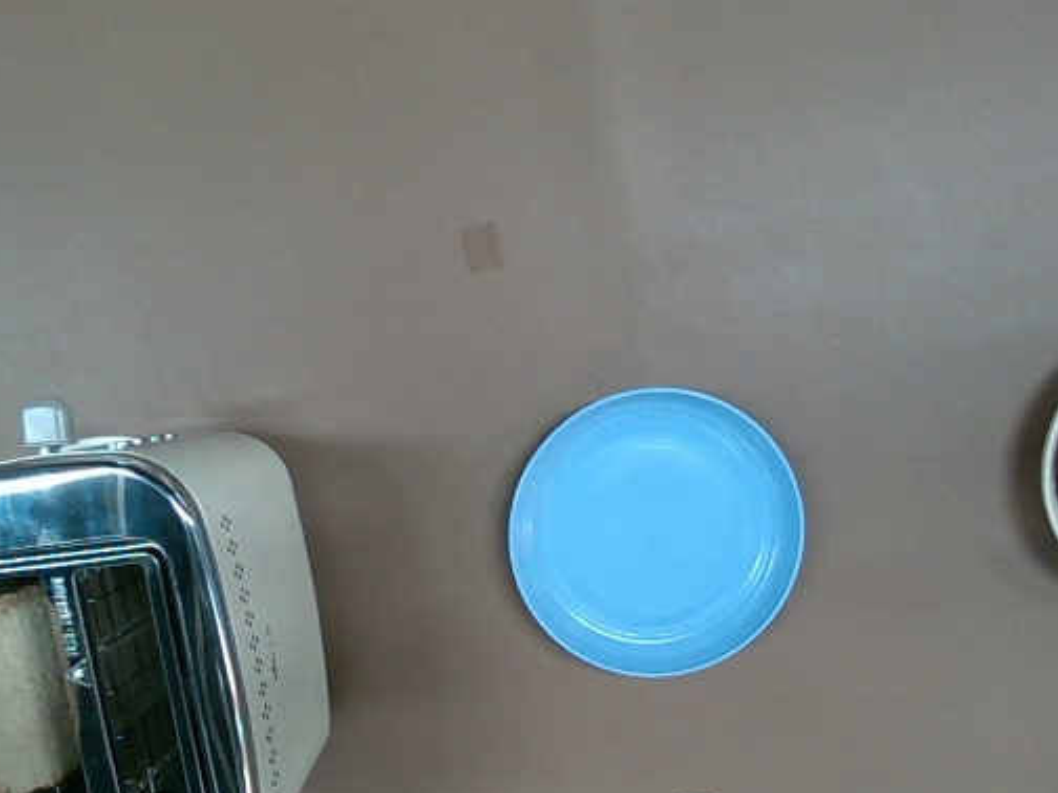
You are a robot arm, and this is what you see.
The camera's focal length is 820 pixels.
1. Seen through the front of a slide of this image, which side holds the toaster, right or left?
Left.
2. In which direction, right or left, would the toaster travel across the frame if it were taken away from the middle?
Left.
